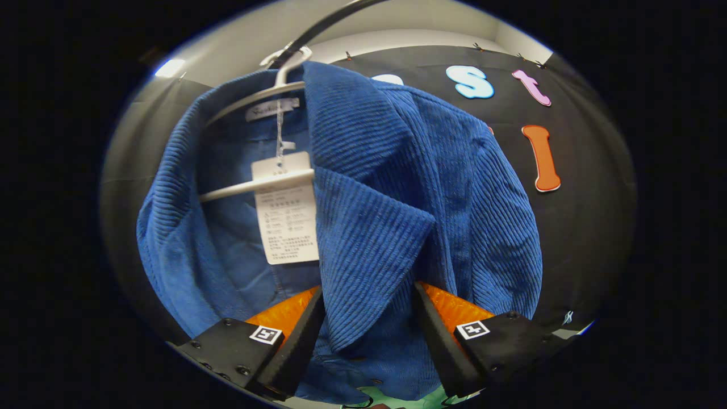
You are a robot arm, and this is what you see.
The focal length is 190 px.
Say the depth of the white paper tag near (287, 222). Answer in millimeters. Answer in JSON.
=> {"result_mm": 133}
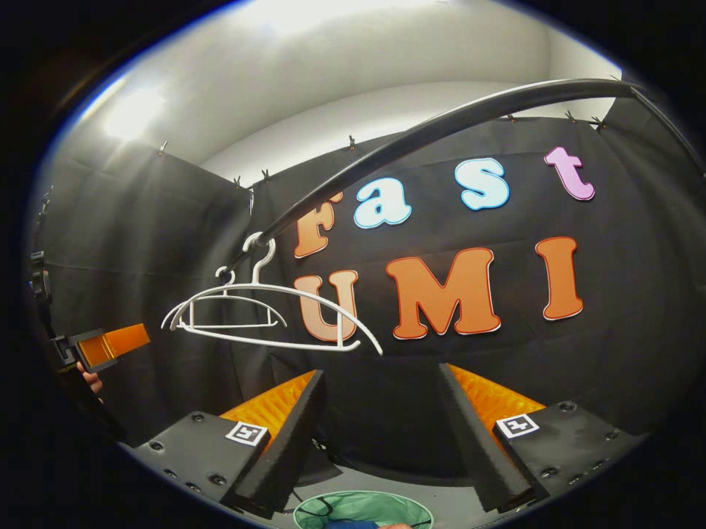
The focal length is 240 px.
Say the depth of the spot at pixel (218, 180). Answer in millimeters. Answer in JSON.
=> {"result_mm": 1245}
